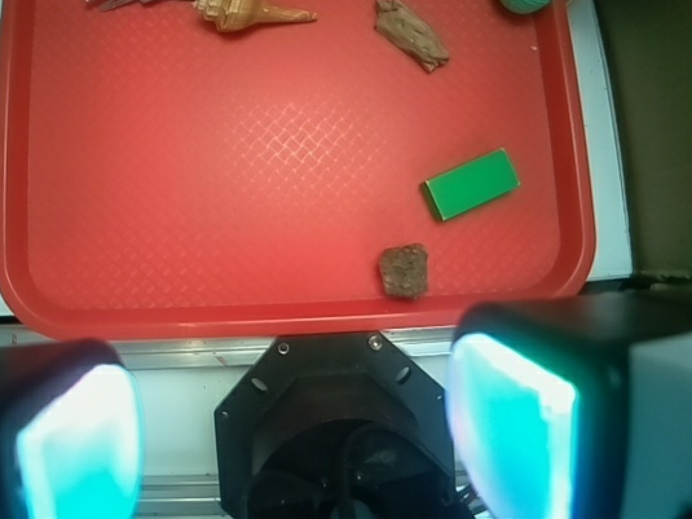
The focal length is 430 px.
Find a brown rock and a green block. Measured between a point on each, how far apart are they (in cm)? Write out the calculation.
Brown rock: pixel (404, 271), depth ≈ 26.0 cm
Green block: pixel (471, 184), depth ≈ 27.9 cm
Gap across the image ≈ 7.3 cm
Depth gap = 27.9 - 26.0 = 1.9 cm
Distance = sqrt(gap across the image^2 + depth gap^2) = sqrt(7.3^2 + 1.9^2) = 7.5 cm
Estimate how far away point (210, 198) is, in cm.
28.8
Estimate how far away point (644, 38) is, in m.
0.27
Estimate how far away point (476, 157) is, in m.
0.29
